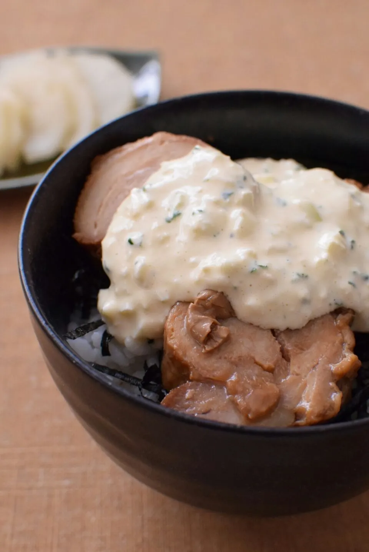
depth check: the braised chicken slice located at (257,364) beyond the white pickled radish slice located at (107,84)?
Nope
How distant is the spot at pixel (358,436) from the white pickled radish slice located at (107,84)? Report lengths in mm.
264mm
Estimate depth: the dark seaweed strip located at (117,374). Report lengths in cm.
28.2cm
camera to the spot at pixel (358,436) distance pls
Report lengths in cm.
23.2cm
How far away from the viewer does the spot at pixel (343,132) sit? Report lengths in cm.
32.2cm
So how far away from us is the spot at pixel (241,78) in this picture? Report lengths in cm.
46.0cm
